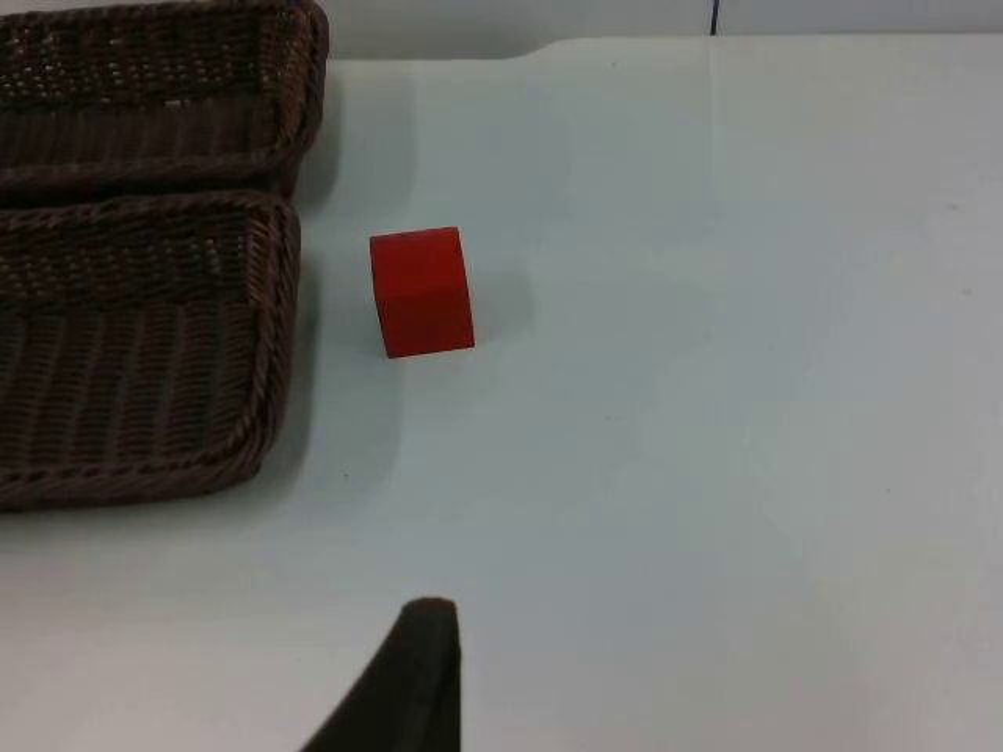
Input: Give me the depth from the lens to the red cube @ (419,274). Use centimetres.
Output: 49.7 cm
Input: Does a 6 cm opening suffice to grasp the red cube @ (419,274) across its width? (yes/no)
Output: yes
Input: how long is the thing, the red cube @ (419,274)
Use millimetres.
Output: 65 mm
